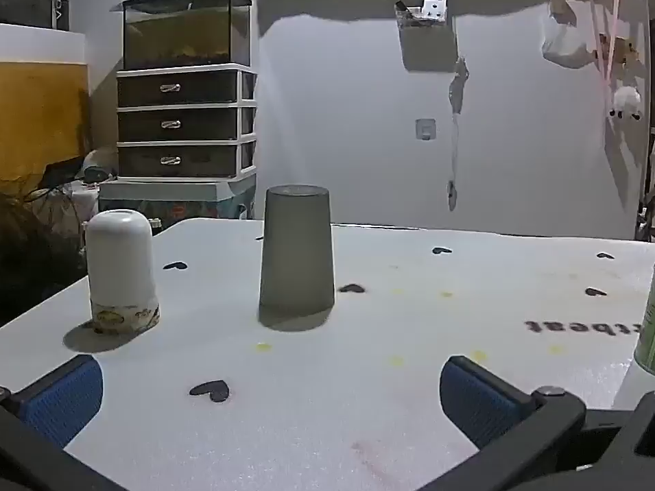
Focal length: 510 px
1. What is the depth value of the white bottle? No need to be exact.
42 centimeters.
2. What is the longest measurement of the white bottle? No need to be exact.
11 centimeters.
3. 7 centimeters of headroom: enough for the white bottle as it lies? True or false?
False.
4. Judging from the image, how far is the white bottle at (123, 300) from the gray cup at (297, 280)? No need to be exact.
16 centimeters.
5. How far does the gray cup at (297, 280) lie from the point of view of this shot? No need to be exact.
47 centimeters.
